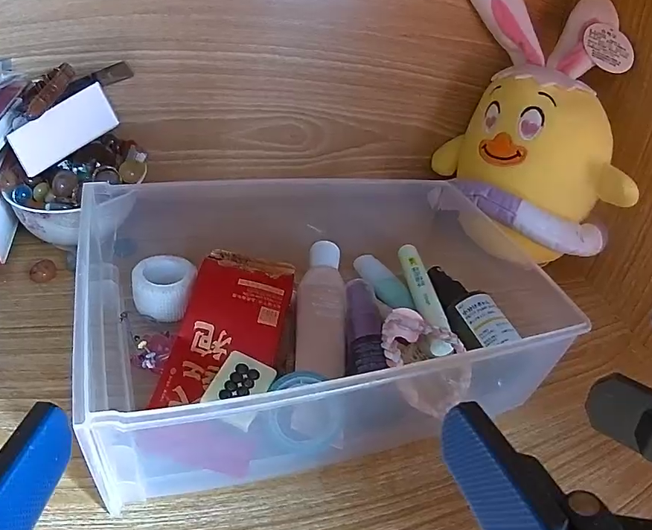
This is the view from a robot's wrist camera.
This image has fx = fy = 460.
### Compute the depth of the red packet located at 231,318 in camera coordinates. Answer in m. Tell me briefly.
Close to 0.241 meters.

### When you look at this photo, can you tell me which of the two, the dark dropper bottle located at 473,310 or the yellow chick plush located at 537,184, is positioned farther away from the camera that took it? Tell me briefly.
That would be the yellow chick plush.

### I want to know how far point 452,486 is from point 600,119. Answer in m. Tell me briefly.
~0.310 meters

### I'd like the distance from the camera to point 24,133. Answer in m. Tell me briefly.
0.237 meters from the camera.

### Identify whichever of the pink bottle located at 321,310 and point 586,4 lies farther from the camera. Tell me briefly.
Point 586,4 is the more distant one.

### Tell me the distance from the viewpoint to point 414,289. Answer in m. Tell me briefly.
Point 414,289 sits about 0.300 meters away.

